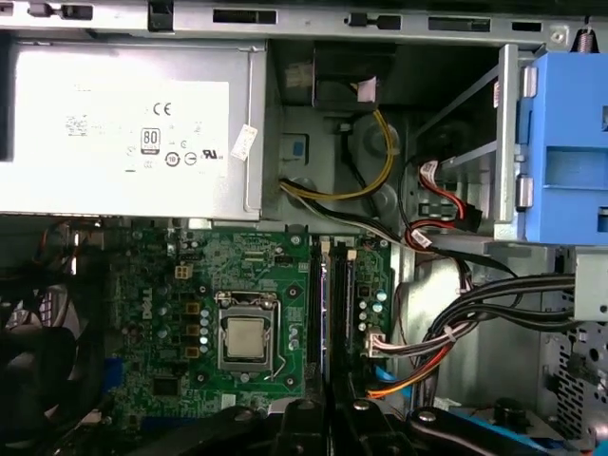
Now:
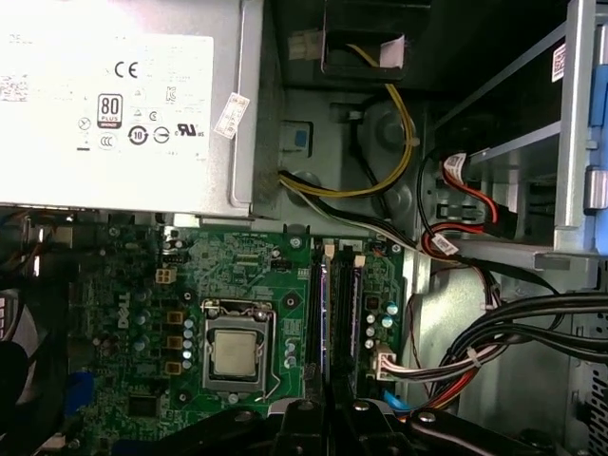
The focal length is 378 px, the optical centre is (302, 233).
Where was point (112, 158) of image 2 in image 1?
[153, 177]
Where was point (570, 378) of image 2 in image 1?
[541, 354]
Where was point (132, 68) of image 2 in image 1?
[167, 108]
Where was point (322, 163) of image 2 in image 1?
[317, 170]
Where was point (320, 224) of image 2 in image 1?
[317, 223]
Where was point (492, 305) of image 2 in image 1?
[466, 289]
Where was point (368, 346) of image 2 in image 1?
[361, 329]
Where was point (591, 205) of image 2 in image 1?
[521, 204]
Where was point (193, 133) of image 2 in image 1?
[215, 156]
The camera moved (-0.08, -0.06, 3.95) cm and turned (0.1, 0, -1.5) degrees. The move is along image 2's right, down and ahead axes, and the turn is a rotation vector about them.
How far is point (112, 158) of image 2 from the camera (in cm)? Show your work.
In image 1: (153, 177)
Lens distortion: small
Corrected for the turn = (153, 177) rotated by (-0.1, 0, 1.5) degrees = (155, 174)
Shift in x = 155 - 112 = 43 px
Pixels from centre = 155 - 302 = -147 px
Depth = (focal length · move right - pixels from centre · move ahead) / shift = (378 · (-0.08) - (-147) · 3.95) / 43 = (-30.24 - (-580.65)) / 43 = 550.41 / 43 = 12.8 cm
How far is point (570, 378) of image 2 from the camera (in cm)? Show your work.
In image 1: (541, 354)
Lens distortion: small
Corrected for the turn = (541, 354) rotated by (-0.1, 0, 1.5) degrees = (538, 361)
Shift in x = 538 - 570 = -32 px
Pixels from centre = 538 - 302 = 236 px
Depth = (focal length · move right - pixels from centre · move ahead) / shift = (378 · (-0.08) - 236 · 3.95) / (-32) = (-30.24 - 932.2) / (-32) = -962.44 / (-32) = 30.1 cm
